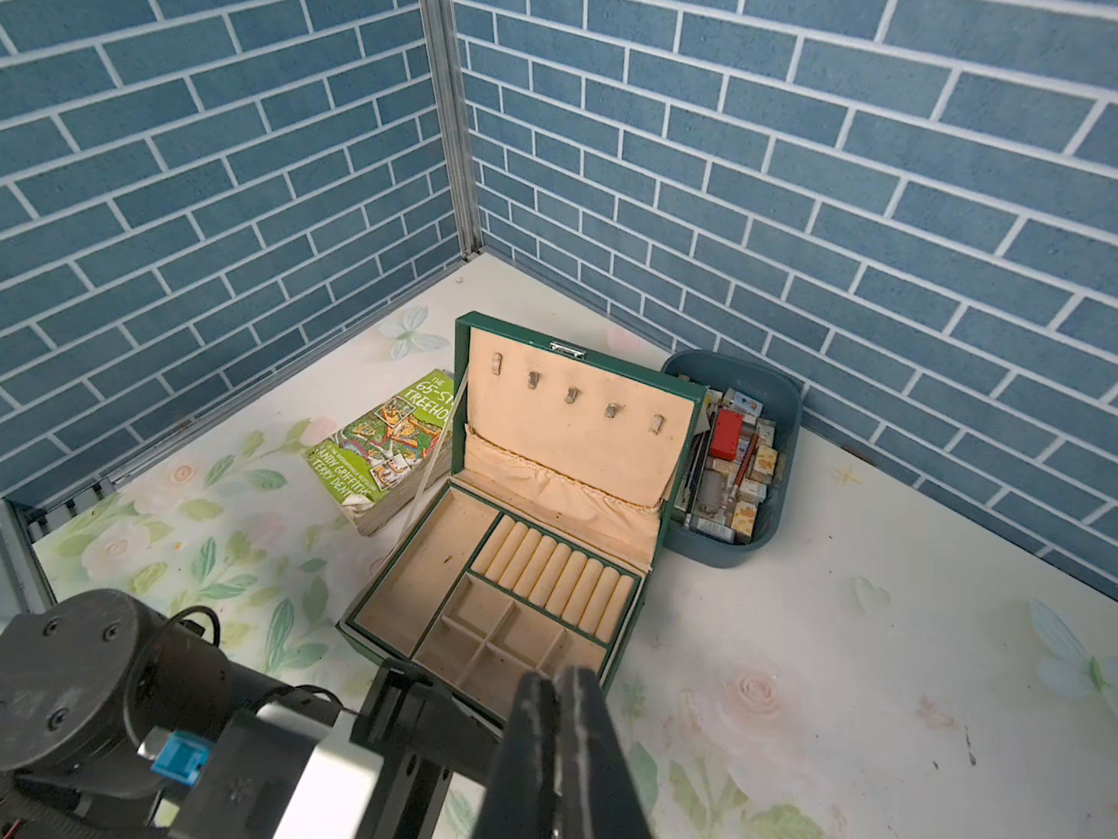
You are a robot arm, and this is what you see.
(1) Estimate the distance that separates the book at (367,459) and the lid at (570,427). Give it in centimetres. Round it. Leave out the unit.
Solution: 26
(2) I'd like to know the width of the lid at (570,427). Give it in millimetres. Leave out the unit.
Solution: 232
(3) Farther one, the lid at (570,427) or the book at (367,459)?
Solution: book
